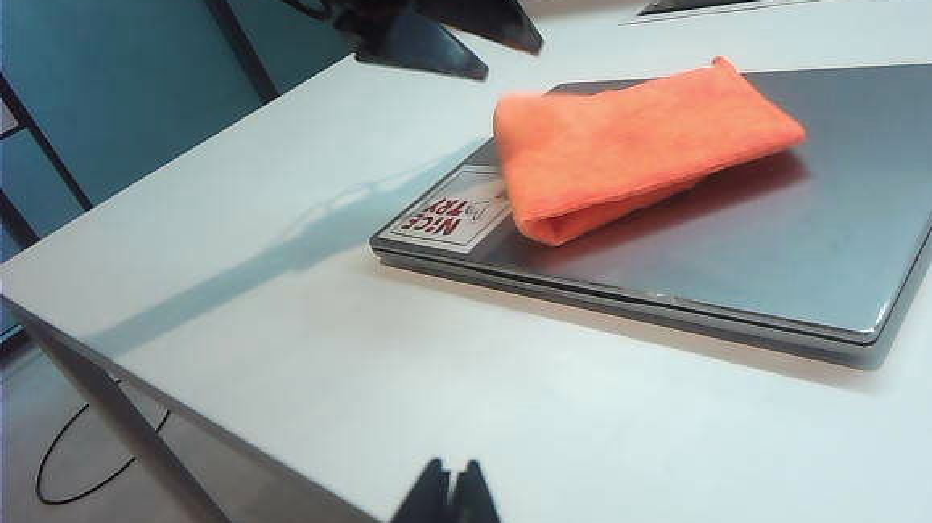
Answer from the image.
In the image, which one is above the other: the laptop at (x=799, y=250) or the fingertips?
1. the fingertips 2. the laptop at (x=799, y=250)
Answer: 2
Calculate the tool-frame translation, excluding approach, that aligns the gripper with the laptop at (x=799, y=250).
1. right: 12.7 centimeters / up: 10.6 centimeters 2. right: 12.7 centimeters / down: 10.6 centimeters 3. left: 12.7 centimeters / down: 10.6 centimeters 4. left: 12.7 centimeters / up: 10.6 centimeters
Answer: 2
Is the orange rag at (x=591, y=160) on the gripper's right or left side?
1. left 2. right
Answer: 2
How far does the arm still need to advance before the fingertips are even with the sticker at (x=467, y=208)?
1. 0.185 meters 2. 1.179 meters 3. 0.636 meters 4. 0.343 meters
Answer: 4
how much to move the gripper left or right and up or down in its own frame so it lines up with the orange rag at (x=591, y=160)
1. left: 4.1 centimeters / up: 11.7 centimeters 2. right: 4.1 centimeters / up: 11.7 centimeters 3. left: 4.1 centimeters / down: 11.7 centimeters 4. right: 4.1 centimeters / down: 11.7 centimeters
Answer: 4
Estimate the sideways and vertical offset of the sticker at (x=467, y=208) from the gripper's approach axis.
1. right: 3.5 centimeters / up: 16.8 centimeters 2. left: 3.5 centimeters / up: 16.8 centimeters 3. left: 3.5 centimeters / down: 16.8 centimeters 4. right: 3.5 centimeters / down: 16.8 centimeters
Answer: 3
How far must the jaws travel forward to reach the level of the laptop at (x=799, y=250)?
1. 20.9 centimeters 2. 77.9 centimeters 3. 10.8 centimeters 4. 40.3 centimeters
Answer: 1
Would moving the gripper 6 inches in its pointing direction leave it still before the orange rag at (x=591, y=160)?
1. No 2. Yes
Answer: 2
